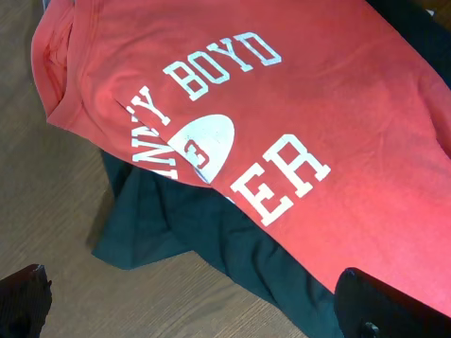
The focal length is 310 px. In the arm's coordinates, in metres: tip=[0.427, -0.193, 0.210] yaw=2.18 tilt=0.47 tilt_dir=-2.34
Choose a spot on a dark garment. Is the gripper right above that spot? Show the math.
Dark garment: at (172, 218)
Going straight down, the gripper lands at: (213, 211)
Offset right in the picture ≈ -0.041 m
Offset up in the picture ≈ -0.008 m
Picture right, in the arm's axes = (cos(yaw), sin(yaw)) = (cos(2.18), sin(2.18)) = (-0.572, 0.820)
Picture up, in the arm's axes = (-sin(yaw), cos(yaw)) = (-0.820, -0.572)
Move = offset right × picture right + offset up × picture up = -0.041 × (-0.572, 0.820) + (-0.008) × (-0.820, -0.572) = (0.030, -0.029) m
Goal = tip + move = (0.427, -0.193) + (0.030, -0.029) = (0.457, -0.222) m
Distance to move = √(0.030² + (-0.029)²) = 0.042 m
Lined up (within 0.02 m)? 0.042 ≥ 0.02, so no
